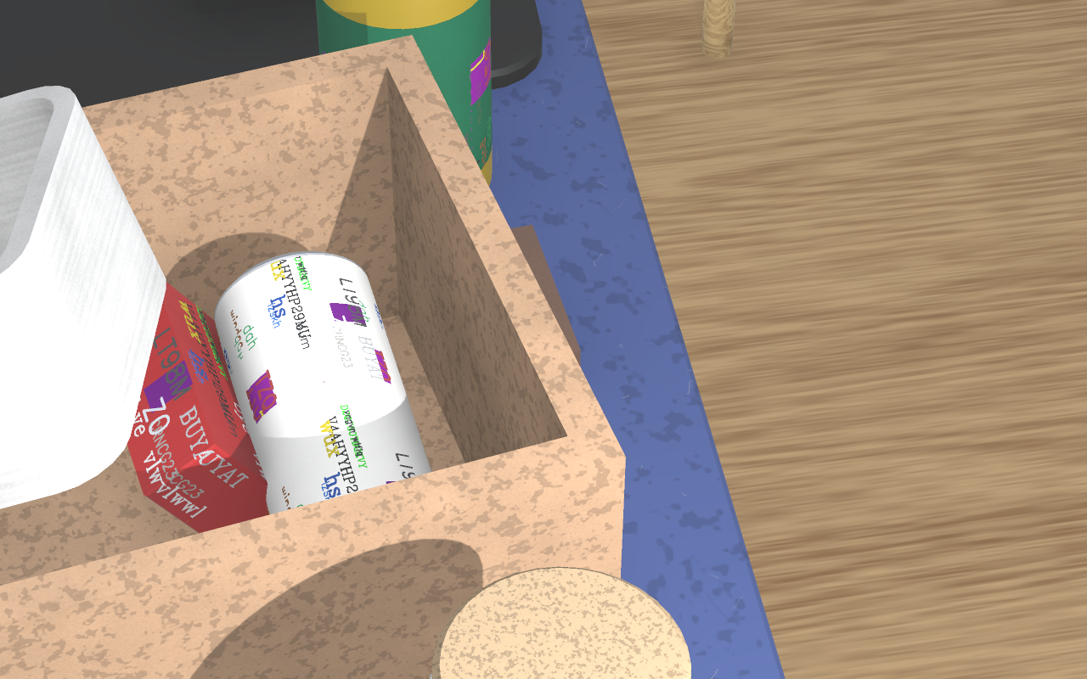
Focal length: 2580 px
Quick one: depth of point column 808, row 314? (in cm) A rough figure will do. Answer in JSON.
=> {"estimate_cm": 212}
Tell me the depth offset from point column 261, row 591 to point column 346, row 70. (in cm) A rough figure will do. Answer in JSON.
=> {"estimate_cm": 13}
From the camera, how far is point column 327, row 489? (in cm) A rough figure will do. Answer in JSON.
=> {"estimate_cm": 79}
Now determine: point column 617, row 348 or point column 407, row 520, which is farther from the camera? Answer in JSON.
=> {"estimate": "point column 617, row 348"}
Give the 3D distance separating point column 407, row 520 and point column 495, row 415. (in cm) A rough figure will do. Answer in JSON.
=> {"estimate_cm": 11}
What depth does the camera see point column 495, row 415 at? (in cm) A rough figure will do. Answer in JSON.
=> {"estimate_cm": 82}
